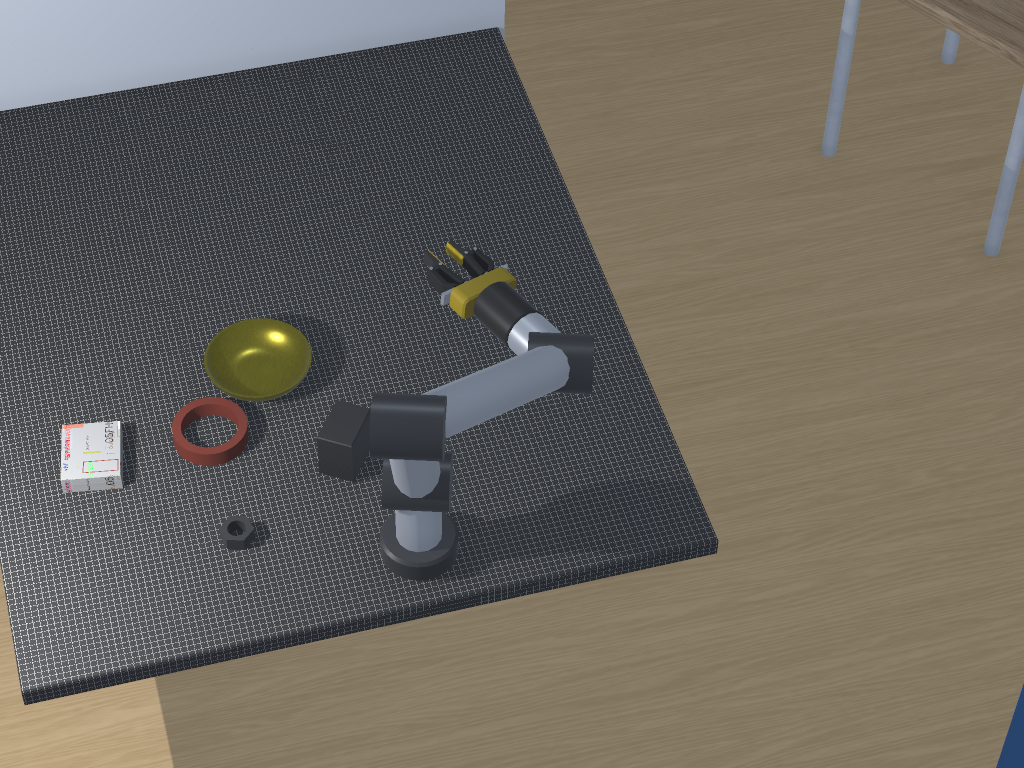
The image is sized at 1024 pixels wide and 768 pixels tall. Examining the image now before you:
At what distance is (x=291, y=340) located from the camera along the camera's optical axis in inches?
121.30

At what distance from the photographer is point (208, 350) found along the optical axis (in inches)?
119.94

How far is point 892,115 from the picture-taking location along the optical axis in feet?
14.324

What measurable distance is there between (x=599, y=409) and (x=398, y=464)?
0.498 m

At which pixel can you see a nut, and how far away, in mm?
(235, 526), 2881 mm

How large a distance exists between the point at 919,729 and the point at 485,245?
1001 millimetres

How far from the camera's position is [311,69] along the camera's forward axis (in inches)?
137.34

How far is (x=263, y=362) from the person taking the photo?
3076 millimetres

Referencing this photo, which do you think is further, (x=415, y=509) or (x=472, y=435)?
(x=472, y=435)

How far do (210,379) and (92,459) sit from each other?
197 mm

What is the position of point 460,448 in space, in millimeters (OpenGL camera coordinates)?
(-68, -86, -2984)

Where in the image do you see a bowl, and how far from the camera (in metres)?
(258,359), 3.079 metres

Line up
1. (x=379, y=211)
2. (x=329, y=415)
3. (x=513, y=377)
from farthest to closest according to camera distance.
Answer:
1. (x=379, y=211)
2. (x=329, y=415)
3. (x=513, y=377)

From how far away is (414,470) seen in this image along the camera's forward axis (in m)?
2.616

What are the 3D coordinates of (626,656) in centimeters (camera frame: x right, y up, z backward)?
(17.9, -42.6, -351.5)

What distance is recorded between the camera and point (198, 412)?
9.856 feet

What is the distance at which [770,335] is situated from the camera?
3974 millimetres

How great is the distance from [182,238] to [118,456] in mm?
434

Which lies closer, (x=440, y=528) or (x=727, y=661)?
(x=440, y=528)
